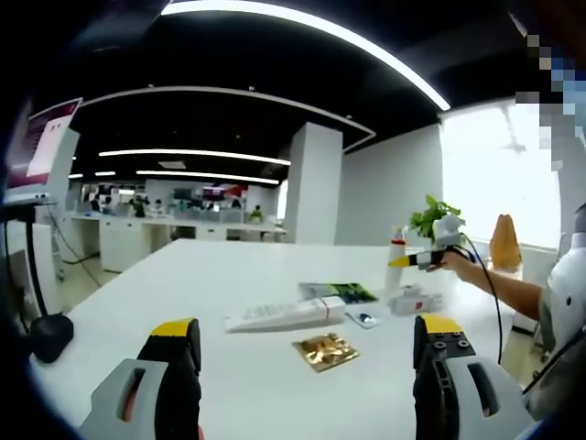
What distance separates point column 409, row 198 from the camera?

2.63 m.

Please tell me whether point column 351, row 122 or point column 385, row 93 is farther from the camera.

Point column 351, row 122.

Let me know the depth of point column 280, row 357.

0.19 m.

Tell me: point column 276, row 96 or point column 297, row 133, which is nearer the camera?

Point column 276, row 96.

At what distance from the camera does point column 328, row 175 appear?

3.16 m.

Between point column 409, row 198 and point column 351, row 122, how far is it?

1.59 m.

